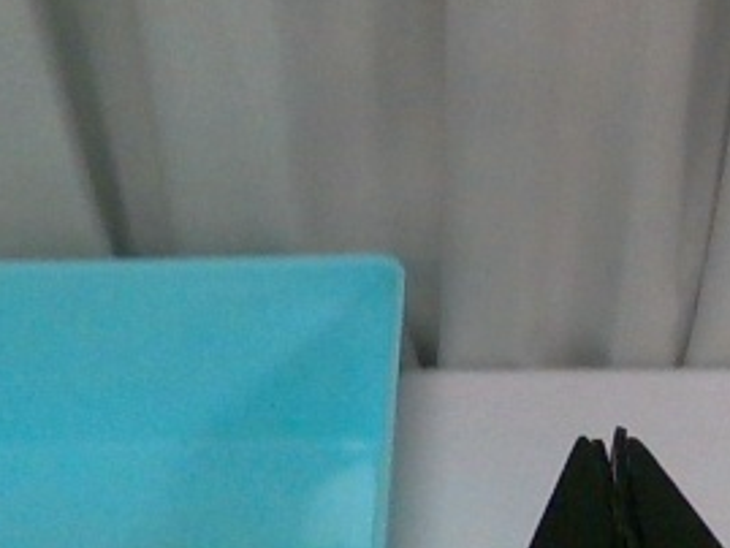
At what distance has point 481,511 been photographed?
0.493m

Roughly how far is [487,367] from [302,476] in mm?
119

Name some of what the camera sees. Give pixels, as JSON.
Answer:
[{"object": "turquoise bin", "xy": [278, 297]}]

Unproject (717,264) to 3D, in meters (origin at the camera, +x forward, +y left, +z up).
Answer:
(0.511, -0.171, 0.004)

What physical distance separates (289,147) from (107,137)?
0.279ft

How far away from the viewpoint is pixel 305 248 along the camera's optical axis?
0.524 metres

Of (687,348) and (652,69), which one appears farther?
(687,348)

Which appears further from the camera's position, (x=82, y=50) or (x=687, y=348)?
(x=687, y=348)

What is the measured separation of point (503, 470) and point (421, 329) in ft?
0.301

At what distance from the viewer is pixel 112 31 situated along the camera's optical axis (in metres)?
0.468

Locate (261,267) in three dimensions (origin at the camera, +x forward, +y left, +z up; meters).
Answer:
(0.478, 0.043, 0.003)

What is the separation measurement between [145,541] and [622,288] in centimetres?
25.1

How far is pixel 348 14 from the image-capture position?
0.451 metres

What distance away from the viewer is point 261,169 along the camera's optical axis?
1.618 feet

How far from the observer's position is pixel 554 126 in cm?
47.0

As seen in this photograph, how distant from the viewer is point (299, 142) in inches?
19.02

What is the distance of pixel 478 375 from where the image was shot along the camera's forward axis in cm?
56.9

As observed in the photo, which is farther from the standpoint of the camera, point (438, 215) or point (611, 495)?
point (438, 215)
